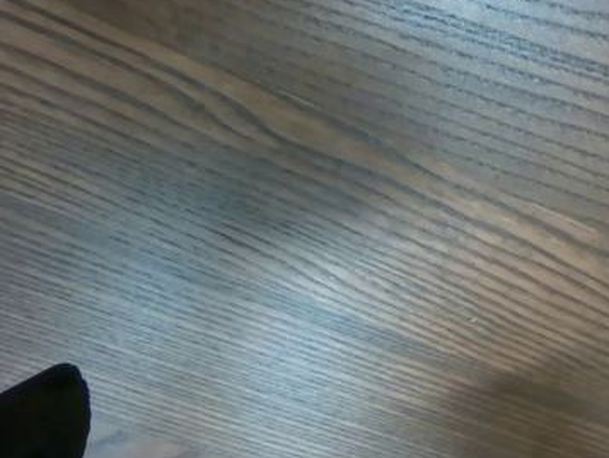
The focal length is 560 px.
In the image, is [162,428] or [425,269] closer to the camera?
[425,269]

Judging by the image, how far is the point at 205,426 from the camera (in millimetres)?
249

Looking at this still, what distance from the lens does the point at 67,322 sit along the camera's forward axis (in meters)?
0.226

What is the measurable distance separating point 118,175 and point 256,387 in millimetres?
103

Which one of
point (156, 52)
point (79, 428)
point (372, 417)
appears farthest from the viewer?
point (372, 417)

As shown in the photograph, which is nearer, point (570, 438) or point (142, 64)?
point (142, 64)

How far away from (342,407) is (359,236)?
3.27 inches

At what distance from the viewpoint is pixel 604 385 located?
236 millimetres

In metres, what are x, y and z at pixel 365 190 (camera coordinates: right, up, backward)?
(0.022, 0.014, -0.198)

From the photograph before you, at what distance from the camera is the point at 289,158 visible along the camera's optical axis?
0.194 metres

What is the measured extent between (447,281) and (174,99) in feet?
0.394

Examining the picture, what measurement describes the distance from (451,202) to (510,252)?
3.3 centimetres

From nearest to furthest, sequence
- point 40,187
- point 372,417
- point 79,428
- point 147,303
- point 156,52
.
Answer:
point 79,428
point 156,52
point 40,187
point 147,303
point 372,417

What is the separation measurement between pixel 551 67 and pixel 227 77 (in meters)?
0.109

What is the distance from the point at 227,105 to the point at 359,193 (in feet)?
0.180

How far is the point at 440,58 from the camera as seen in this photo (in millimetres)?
177

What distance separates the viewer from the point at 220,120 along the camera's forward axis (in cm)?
18.9

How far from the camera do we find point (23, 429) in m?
0.083

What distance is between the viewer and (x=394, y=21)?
172mm

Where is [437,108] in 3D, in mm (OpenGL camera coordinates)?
(46, 41, -184)

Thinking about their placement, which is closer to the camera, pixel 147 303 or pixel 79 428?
pixel 79 428

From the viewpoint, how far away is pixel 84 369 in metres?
0.236

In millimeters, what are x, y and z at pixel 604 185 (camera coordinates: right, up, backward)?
(112, 16, -194)
